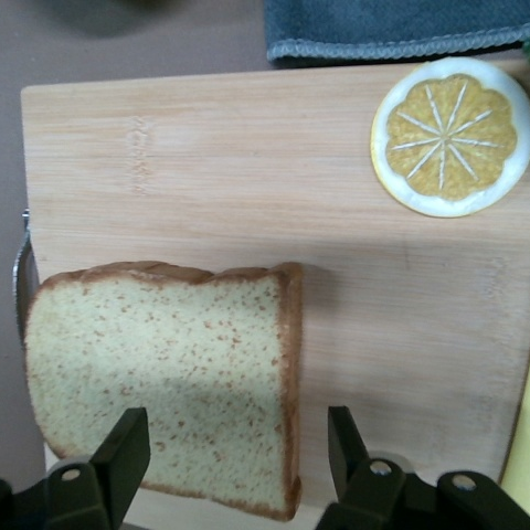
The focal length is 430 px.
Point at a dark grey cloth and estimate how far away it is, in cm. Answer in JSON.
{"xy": [341, 30], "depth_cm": 17.6}
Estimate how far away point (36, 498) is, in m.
0.11
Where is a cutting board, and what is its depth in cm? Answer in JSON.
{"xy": [235, 170], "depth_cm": 19.1}
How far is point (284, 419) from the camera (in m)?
0.18
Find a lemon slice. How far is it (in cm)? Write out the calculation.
Pixel: (454, 129)
Endpoints: (407, 77), (498, 198)
Apparent span = √((498 − 407)² + (198 − 77)²) = 151 px
Real span ≈ 5.7 cm
Distance = focal length × real span ÷ apparent span = 430 × 5.7 ÷ 151 = 16.2 cm
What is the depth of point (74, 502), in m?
0.10
